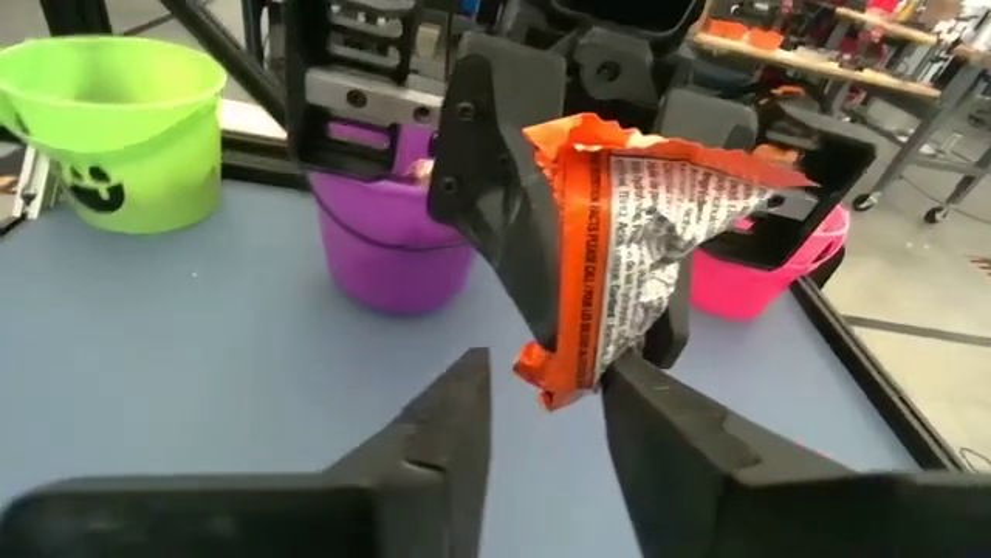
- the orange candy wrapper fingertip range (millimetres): 43
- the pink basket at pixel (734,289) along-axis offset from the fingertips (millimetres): 342
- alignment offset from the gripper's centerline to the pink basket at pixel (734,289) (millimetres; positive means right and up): +211, -116
